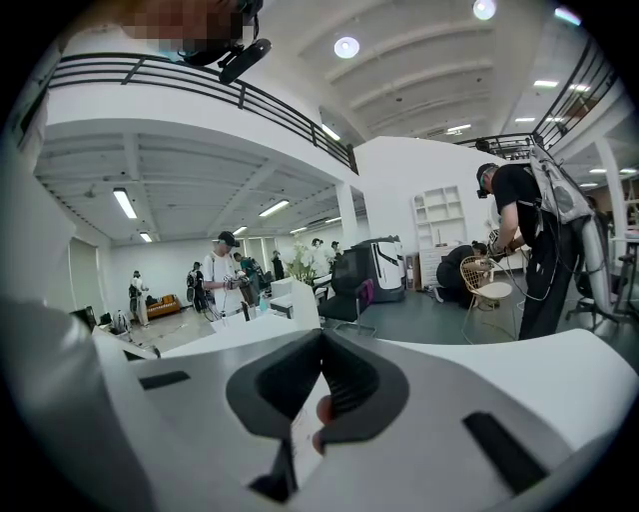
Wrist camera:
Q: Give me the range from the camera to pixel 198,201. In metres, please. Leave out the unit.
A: 2.88
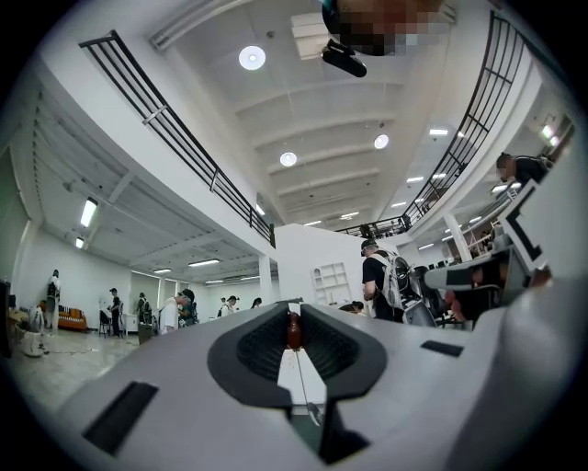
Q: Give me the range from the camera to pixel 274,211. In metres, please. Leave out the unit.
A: 6.86
